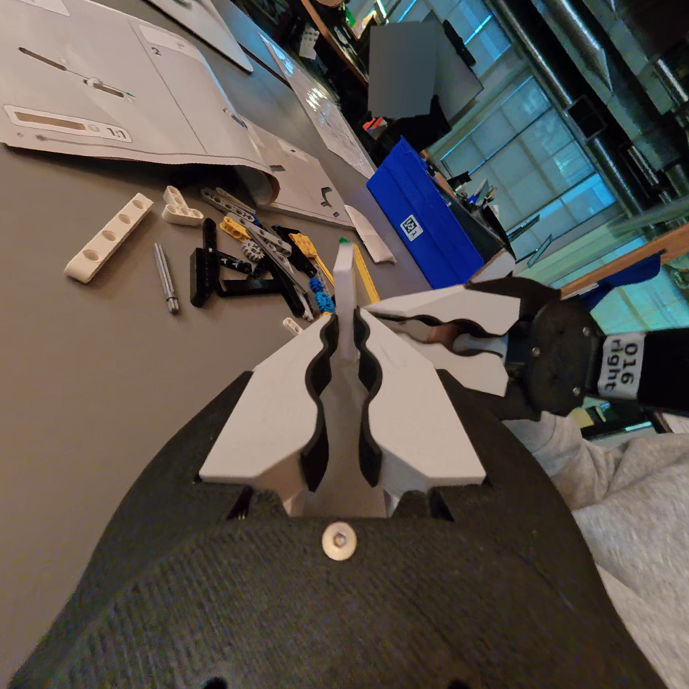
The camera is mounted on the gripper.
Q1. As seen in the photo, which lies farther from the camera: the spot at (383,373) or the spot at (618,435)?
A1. The spot at (618,435).

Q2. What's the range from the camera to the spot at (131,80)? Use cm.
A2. 18.2cm.

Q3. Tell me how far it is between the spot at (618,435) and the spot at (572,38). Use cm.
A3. 568.9cm.

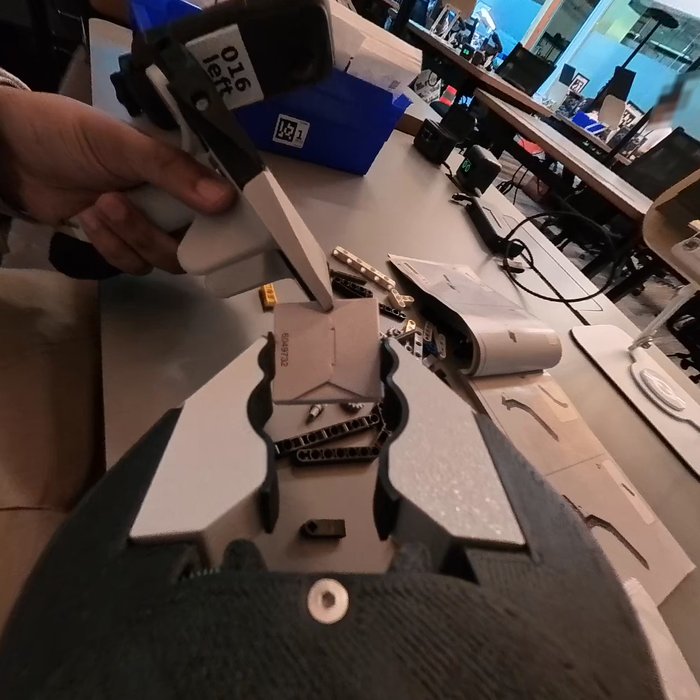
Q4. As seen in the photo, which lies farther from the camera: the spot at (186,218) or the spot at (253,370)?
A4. The spot at (186,218).

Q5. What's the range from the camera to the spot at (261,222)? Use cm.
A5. 15.6cm.

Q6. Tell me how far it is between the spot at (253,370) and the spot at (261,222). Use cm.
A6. 8.3cm.

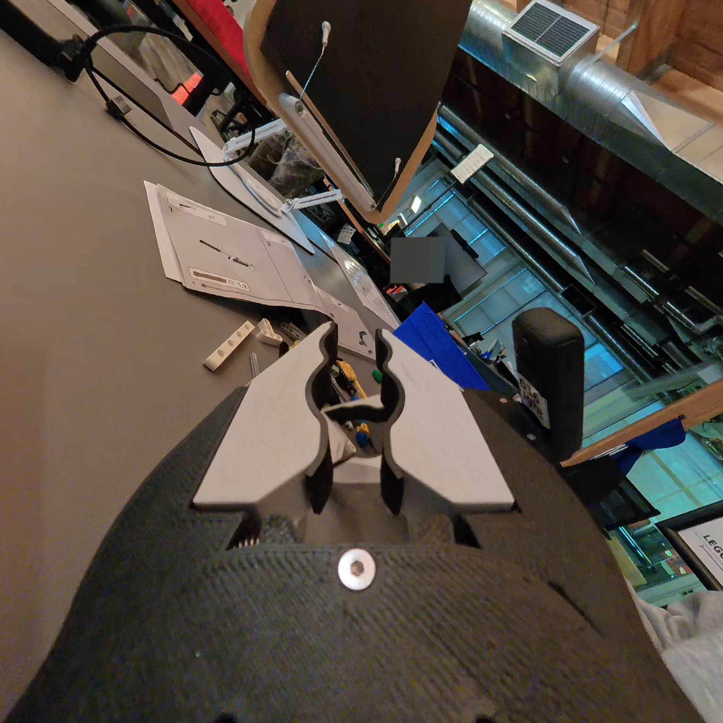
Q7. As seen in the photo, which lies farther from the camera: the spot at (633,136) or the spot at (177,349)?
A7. The spot at (633,136).

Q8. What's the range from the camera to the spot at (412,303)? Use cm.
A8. 279.9cm.

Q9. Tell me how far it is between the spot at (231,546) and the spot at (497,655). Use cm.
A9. 4.5cm.

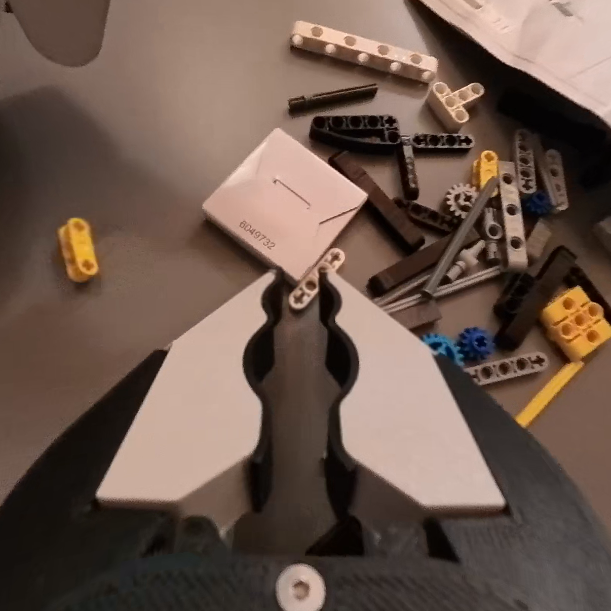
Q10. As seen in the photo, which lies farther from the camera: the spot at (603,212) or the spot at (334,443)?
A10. The spot at (603,212).

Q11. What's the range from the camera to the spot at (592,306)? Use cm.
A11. 17.4cm.

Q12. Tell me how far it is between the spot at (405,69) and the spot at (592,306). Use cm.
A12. 13.7cm.

